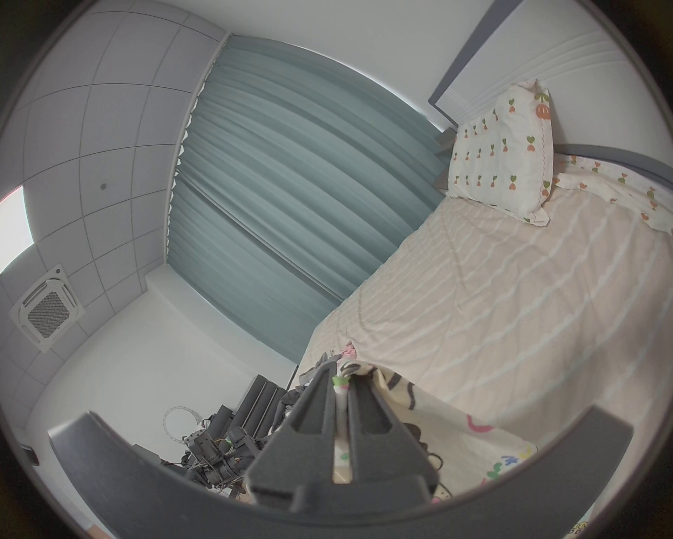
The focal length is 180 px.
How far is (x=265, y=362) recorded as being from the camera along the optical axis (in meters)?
2.476

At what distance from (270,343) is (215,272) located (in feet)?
4.296

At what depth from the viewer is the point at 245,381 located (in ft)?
7.751

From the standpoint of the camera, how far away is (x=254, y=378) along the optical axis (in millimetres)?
2301

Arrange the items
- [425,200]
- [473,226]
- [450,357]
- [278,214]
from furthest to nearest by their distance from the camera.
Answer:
[278,214]
[425,200]
[473,226]
[450,357]

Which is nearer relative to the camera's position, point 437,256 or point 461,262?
point 461,262

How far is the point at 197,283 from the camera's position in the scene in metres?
2.369

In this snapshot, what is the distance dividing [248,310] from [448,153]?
2743 millimetres

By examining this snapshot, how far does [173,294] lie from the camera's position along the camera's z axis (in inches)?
86.89

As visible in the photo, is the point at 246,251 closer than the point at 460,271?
No

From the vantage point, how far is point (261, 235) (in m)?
1.725

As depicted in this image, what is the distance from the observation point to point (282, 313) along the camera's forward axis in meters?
2.180

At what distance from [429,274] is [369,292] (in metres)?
0.504

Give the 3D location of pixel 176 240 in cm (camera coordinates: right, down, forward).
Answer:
(-232.1, -43.1, 208.7)

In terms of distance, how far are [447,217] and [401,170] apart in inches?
26.49

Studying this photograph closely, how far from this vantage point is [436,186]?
1.206 meters

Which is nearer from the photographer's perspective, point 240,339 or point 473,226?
point 473,226

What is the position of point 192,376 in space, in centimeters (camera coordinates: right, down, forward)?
(-206.3, 152.7, 193.3)

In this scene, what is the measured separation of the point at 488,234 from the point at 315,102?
1.462 meters

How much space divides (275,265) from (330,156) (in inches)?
46.29

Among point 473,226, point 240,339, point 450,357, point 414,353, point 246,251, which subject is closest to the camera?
point 450,357

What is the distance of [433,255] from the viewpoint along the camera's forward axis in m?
0.730

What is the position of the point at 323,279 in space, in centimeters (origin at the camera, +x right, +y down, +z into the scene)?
(-13.1, 9.5, 179.5)
